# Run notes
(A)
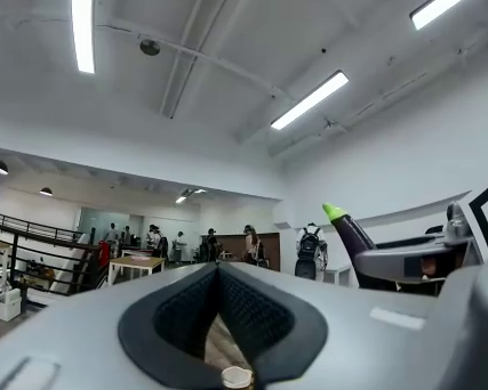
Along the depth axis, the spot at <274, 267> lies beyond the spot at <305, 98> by 8.4 feet.
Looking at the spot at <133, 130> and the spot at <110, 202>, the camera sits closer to the spot at <133, 130>.
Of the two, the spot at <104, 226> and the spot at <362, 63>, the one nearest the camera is the spot at <362, 63>.
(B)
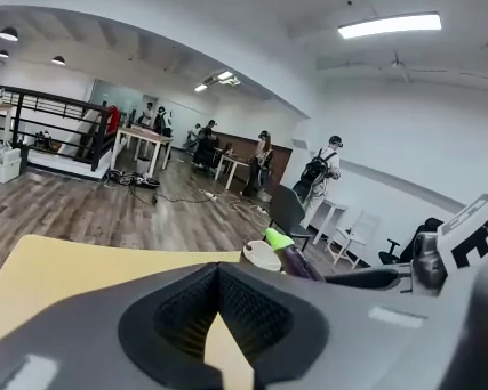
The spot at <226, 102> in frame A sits 9.5 feet from the camera.
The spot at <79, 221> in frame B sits 3.6 feet from the camera.
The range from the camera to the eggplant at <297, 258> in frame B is 0.7 feet.
